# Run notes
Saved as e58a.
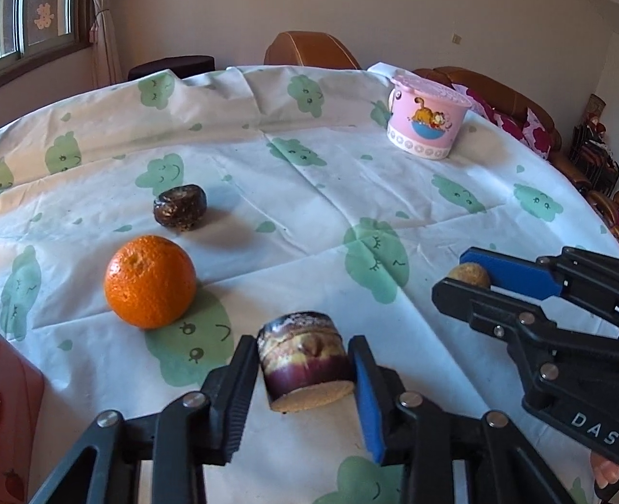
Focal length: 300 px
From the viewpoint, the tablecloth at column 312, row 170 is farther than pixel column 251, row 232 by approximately 63 millimeters.
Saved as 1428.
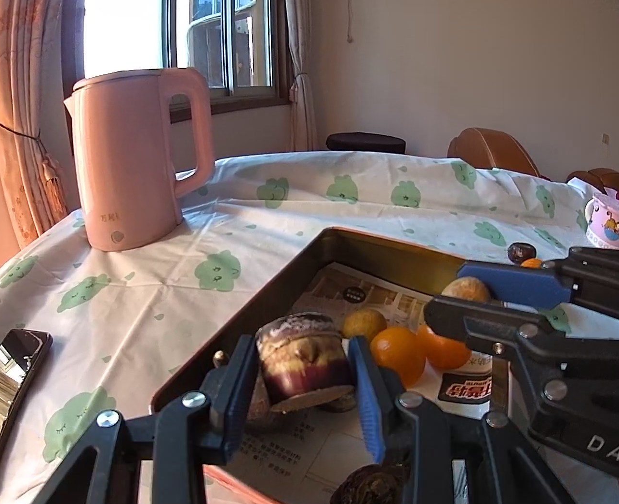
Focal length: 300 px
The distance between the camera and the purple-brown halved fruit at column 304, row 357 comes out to 93 millimeters.
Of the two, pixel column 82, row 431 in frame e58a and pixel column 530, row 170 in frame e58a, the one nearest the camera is pixel column 82, row 431 in frame e58a.
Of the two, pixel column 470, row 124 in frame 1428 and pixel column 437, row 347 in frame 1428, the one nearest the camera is pixel column 437, row 347 in frame 1428.
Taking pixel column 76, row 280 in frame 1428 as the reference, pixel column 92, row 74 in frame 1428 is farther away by 509 millimeters.
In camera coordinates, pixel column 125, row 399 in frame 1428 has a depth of 142 millimeters.
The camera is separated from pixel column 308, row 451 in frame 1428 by 126 millimeters.
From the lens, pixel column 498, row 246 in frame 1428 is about 318 millimeters away.
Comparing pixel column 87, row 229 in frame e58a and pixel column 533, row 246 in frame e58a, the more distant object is pixel column 533, row 246 in frame e58a.
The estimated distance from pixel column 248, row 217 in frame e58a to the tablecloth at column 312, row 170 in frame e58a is 84 millimeters.
